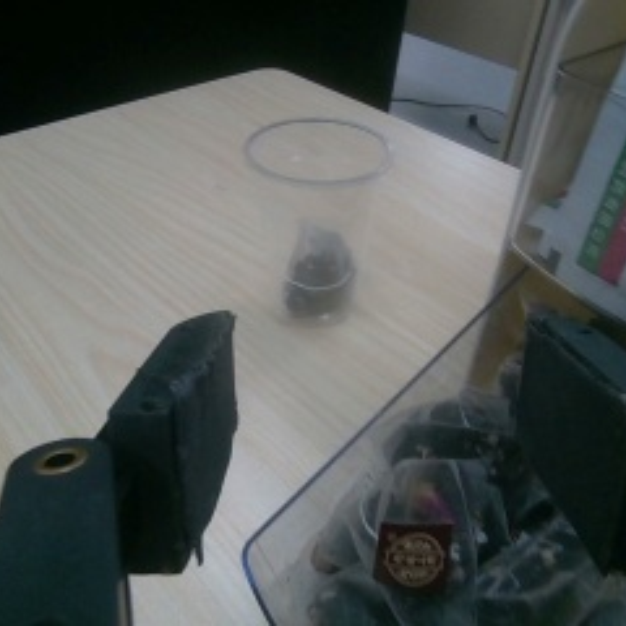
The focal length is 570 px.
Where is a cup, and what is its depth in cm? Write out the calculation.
Location: (319, 160)
Endpoints: (318, 118), (318, 322)
Size in the image = 322 - 118 = 204 px
Actual size ~ 10.6 cm
Depth = focal length * actual size / size in the image = 570 * 10.6 / 204 = 29.6 cm
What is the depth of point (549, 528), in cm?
15.7
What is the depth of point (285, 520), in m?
0.162
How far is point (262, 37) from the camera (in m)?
1.021
